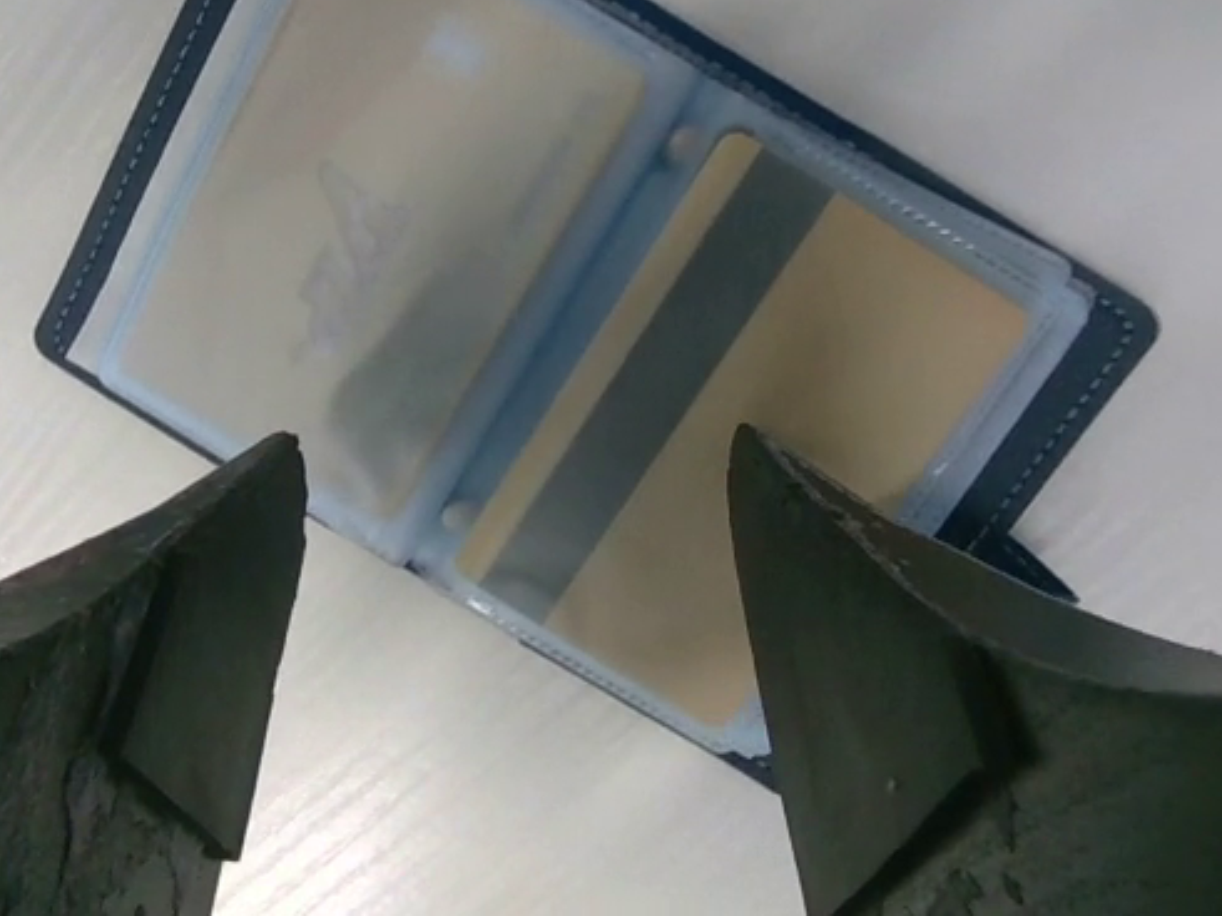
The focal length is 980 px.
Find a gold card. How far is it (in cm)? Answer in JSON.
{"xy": [785, 312], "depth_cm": 15.1}
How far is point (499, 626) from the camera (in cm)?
16.7
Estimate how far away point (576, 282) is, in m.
0.154
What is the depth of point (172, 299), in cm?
16.4
